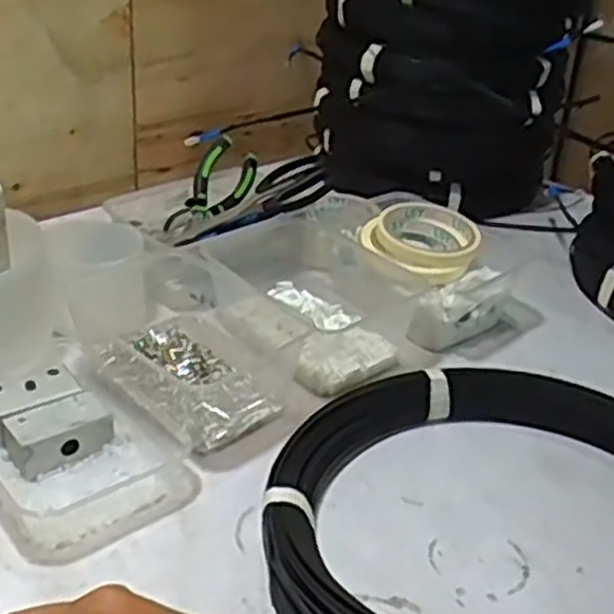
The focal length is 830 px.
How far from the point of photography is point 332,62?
0.932m

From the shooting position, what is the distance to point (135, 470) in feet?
1.794

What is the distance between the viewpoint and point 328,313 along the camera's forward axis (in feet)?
2.367

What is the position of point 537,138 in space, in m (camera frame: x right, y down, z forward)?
(0.259, -0.189, 0.930)

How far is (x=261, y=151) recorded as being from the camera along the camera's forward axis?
1214mm

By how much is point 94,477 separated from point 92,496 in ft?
0.076

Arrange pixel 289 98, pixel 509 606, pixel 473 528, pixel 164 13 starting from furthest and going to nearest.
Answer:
pixel 289 98, pixel 164 13, pixel 473 528, pixel 509 606

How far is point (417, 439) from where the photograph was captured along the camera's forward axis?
0.595 meters

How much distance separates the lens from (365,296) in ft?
2.436

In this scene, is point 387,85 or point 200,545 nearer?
point 200,545

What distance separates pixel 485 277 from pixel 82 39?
54.7 cm

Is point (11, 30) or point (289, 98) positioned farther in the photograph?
point (289, 98)

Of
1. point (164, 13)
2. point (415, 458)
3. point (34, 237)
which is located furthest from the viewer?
point (164, 13)

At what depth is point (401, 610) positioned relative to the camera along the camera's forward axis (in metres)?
0.461

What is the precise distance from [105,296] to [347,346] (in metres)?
0.194

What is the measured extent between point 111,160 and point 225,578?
687 mm

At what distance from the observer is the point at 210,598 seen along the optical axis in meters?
0.466

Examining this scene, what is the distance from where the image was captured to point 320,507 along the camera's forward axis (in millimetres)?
532

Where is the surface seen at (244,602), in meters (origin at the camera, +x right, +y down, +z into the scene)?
(-0.035, 0.166, 0.463)

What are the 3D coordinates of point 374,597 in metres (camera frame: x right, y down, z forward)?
(0.038, 0.165, 0.468)

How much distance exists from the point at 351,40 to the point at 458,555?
57.8cm

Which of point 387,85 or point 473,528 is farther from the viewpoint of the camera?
point 387,85

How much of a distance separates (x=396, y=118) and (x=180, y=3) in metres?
0.342
